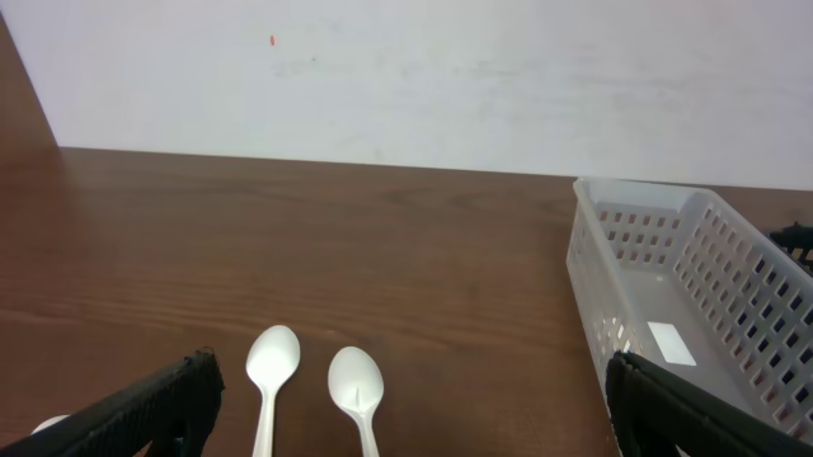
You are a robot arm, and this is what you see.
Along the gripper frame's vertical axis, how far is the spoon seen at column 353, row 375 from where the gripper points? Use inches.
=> down: 5.8 in
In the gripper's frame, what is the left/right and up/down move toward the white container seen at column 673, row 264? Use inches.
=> right: 9.9 in, down: 5.1 in
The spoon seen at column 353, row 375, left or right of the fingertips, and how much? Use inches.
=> left: 1.6 in
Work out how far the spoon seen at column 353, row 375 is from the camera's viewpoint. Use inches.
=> around 11.4 in
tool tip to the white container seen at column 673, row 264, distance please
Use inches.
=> around 15.3 in
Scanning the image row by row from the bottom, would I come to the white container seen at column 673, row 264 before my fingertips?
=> no
